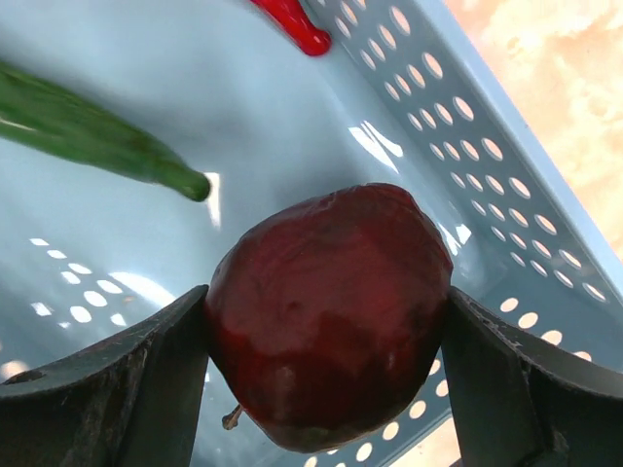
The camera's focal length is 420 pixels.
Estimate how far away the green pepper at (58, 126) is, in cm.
16.4
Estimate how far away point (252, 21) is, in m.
0.172
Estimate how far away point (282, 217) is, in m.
0.124
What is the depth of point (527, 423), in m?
0.077
